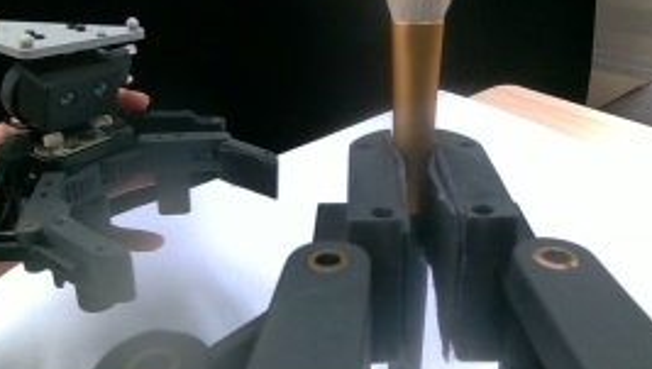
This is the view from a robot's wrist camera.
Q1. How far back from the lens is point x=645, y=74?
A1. 1.504 metres

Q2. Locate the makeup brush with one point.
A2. x=416, y=81

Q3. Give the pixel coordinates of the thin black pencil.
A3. No thin black pencil in this image

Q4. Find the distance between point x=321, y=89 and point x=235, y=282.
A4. 1.044 metres

